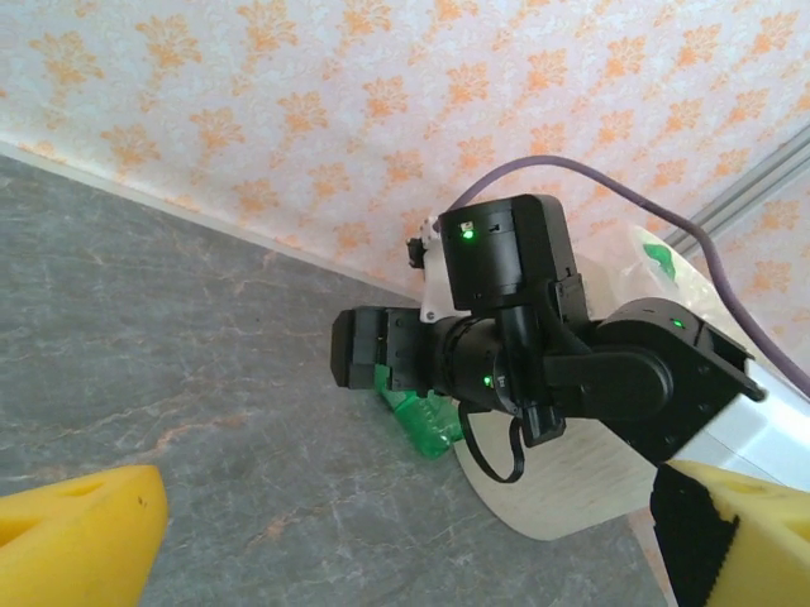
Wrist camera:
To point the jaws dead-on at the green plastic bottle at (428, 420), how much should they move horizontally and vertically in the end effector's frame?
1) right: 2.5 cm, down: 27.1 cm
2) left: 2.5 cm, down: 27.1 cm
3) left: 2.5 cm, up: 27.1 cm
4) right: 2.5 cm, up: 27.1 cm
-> 1
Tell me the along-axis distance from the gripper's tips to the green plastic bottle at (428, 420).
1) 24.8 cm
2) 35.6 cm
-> 2
